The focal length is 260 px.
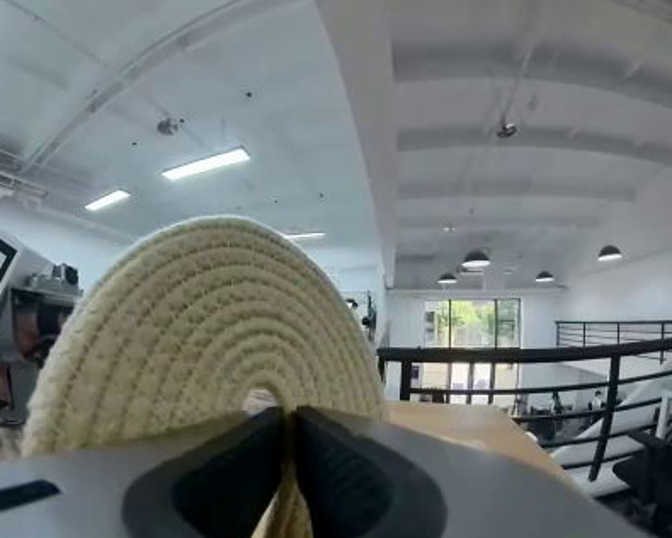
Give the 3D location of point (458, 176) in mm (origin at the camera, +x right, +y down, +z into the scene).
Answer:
(2218, -1651, 4427)

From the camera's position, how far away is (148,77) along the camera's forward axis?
1.947m

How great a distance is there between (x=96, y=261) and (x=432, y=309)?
8.249 meters

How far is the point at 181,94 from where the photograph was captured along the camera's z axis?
231.8cm

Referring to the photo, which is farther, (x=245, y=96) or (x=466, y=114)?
(x=466, y=114)

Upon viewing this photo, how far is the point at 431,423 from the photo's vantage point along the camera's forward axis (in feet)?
3.258

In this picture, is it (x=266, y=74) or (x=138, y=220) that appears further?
(x=138, y=220)

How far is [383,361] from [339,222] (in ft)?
17.215

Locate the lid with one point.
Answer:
[201, 336]

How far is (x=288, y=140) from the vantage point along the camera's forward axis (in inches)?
137.45

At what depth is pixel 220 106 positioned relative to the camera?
2652 mm

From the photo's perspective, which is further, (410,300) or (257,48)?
(410,300)

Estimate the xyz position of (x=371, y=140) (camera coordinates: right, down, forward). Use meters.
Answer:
(0.214, -0.714, 1.382)

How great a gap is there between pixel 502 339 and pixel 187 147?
28.184 feet

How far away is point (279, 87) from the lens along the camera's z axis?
99.64 inches

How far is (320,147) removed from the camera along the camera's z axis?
3.725 meters

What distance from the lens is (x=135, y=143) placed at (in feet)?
9.602

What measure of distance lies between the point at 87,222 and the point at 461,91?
20.924ft
